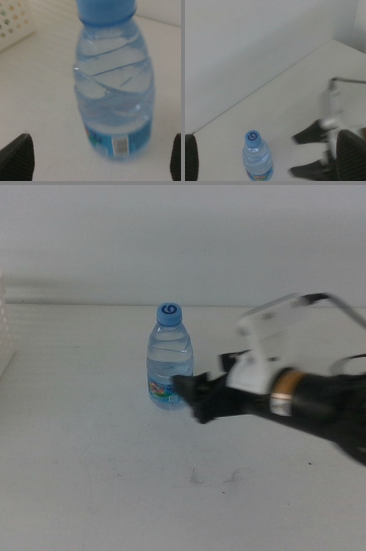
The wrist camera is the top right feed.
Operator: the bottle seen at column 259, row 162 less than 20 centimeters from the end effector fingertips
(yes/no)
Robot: No
